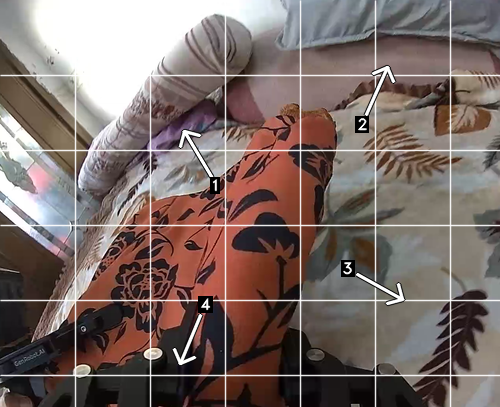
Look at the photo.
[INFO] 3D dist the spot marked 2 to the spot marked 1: 0.51 metres
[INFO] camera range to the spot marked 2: 0.38 metres
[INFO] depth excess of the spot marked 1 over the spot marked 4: 0.53 metres
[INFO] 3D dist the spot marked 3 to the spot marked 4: 0.22 metres
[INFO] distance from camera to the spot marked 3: 0.19 metres
